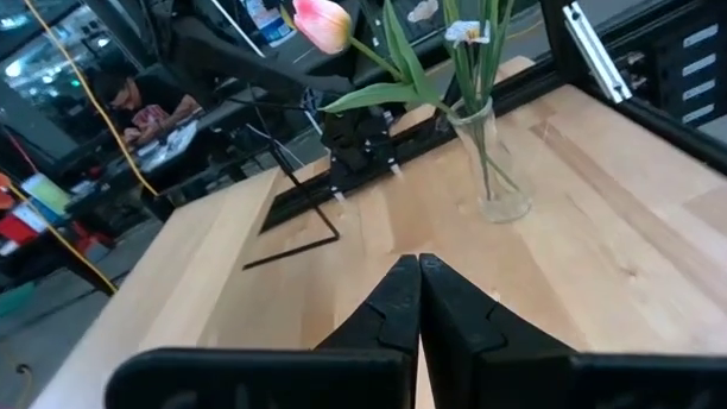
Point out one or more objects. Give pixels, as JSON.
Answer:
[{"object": "clear glass vase", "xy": [490, 169]}]

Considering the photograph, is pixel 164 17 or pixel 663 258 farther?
pixel 164 17

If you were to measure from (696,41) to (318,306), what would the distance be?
2.187 feet

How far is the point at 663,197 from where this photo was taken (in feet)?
1.215

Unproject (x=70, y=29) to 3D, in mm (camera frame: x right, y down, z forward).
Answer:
(-2239, -1341, 2965)

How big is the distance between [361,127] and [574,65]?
1.121ft

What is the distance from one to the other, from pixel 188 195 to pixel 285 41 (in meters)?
1.198

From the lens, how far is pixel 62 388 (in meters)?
0.358

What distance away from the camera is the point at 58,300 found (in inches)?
133.04

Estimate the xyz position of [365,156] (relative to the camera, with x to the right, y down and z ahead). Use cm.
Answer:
(0.3, -8.1, 65.3)

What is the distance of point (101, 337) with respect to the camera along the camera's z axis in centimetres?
39.6

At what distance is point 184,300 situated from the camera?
0.371 metres

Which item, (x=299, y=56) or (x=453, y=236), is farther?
(x=299, y=56)

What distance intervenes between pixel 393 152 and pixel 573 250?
34.3cm

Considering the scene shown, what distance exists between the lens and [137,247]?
325.8cm

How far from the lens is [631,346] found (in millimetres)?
289

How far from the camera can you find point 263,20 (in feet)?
4.070

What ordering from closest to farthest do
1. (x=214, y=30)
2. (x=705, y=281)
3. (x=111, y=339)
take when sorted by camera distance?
1. (x=705, y=281)
2. (x=111, y=339)
3. (x=214, y=30)
